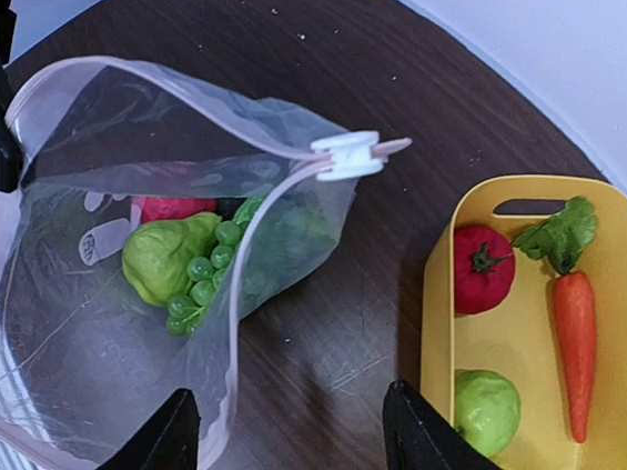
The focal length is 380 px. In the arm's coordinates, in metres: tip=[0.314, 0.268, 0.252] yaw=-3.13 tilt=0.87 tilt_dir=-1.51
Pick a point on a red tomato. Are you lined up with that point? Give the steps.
Red tomato: at (485, 265)
Going straight down, the gripper lands at: (309, 382)
Offset right in the image ≈ 0.148 m
Offset up in the image ≈ 0.080 m
Image right, in the arm's axes = (cos(yaw), sin(yaw)) = (cos(-3.13), sin(-3.13)) = (-1.000, -0.012)
Image up, in the arm's axes = (-sin(yaw), cos(yaw)) = (0.012, -1.000)
Move = offset right × image right + offset up × image up = 0.148 × (-1.000, -0.012) + 0.080 × (0.012, -1.000) = (-0.147, -0.082) m
New position = tip + move = (0.314, 0.268) + (-0.147, -0.082) = (0.167, 0.186) m
Length of the move = √((-0.147)² + (-0.082)²) = 0.168 m
Lined up (within 0.02 m)? 0.168 ≥ 0.02, so no
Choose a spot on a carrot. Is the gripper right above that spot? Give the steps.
Carrot: at (574, 302)
Going straight down, the gripper lands at: (309, 382)
Offset right in the image ≈ 0.257 m
Offset up in the image ≈ 0.040 m
Image right, in the arm's axes = (cos(yaw), sin(yaw)) = (cos(-3.13), sin(-3.13)) = (-1.000, -0.012)
Image up, in the arm's axes = (-sin(yaw), cos(yaw)) = (0.012, -1.000)
Move = offset right × image right + offset up × image up = 0.257 × (-1.000, -0.012) + 0.040 × (0.012, -1.000) = (-0.257, -0.043) m
New position = tip + move = (0.314, 0.268) + (-0.257, -0.043) = (0.057, 0.225) m
Length of the move = √((-0.257)² + (-0.043)²) = 0.261 m
Lined up (within 0.02 m)? 0.261 ≥ 0.02, so no
